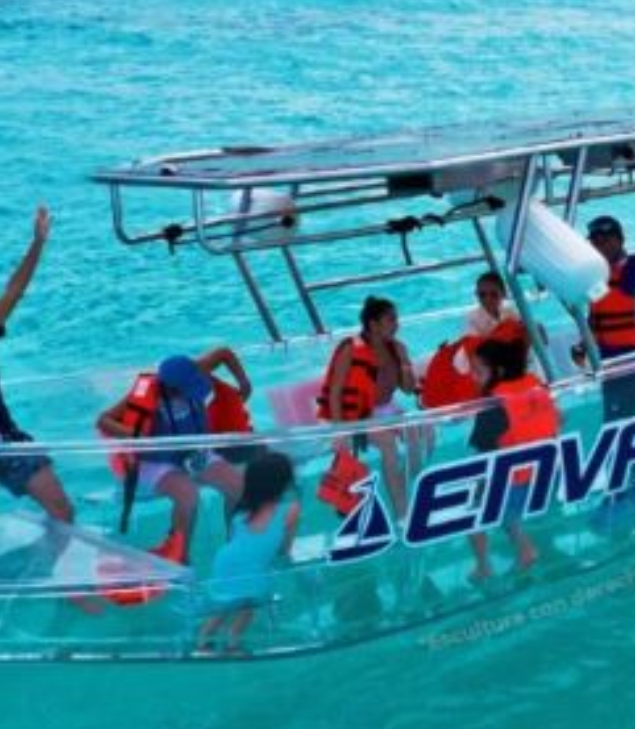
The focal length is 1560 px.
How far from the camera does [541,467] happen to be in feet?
28.2

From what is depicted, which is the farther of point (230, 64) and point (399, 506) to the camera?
point (230, 64)

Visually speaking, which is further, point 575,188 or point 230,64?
point 230,64

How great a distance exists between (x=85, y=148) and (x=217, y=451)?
19343 mm

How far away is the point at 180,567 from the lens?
815 centimetres

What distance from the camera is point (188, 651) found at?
26.9 ft

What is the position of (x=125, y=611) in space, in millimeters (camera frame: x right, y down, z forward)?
(-987, 1264, 8127)

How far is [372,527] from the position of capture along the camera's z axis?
8.22 metres

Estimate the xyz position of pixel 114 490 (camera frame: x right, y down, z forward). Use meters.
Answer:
(-1.07, 0.67, 8.34)

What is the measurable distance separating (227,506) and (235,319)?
27.7ft

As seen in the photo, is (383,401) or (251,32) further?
(251,32)

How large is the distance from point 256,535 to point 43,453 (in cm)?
118

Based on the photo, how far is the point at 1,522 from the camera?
26.2 ft

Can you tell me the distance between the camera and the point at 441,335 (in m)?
14.6

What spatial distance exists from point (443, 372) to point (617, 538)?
1.48 m

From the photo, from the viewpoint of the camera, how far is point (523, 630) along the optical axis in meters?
9.40

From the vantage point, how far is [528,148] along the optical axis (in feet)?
28.1

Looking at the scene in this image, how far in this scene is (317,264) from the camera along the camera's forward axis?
1915 cm

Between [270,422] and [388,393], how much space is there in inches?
48.6

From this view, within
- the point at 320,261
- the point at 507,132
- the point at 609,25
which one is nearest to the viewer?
the point at 507,132

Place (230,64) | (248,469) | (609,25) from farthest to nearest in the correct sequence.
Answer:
1. (609,25)
2. (230,64)
3. (248,469)

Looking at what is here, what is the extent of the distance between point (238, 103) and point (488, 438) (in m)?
23.2

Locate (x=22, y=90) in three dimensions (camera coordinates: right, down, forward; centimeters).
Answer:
(-632, -585, 3304)
